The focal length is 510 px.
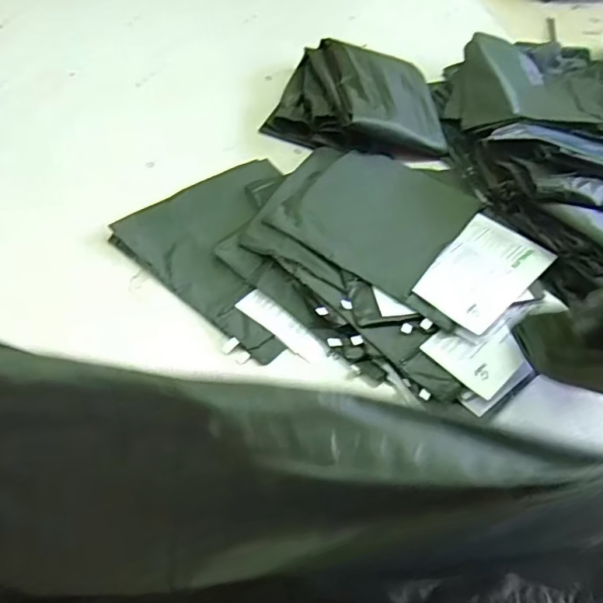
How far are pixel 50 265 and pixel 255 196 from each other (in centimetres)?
30.5

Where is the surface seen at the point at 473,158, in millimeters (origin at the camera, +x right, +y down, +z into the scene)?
(301, -250, 897)

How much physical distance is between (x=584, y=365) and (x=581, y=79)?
778 millimetres

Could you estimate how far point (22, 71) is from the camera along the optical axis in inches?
37.90

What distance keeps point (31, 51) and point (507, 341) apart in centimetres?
101.5

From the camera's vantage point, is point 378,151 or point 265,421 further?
point 378,151

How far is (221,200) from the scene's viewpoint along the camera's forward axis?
0.770 metres

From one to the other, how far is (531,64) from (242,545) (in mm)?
1139

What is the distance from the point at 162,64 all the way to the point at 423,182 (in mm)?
571

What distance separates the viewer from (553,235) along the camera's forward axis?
28.66 inches

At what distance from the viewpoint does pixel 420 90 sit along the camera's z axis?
0.944m

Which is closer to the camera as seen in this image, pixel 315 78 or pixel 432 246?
pixel 432 246

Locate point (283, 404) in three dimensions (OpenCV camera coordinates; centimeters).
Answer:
(-0.6, 3.4, 16.7)

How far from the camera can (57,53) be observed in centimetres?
100.4

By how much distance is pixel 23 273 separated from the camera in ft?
2.271

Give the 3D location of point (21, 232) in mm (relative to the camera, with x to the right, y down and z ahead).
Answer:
(-398, -98, 731)

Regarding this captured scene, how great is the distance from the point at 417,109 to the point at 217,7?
596 mm

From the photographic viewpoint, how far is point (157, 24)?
3.639 feet

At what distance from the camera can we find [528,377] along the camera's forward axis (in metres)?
0.629

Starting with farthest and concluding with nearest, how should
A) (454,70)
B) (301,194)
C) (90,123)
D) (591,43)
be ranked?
(591,43) > (454,70) > (90,123) > (301,194)

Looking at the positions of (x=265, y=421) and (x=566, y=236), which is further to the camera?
(x=566, y=236)

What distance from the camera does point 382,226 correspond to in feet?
2.440

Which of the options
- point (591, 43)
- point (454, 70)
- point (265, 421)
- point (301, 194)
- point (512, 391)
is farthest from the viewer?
point (591, 43)
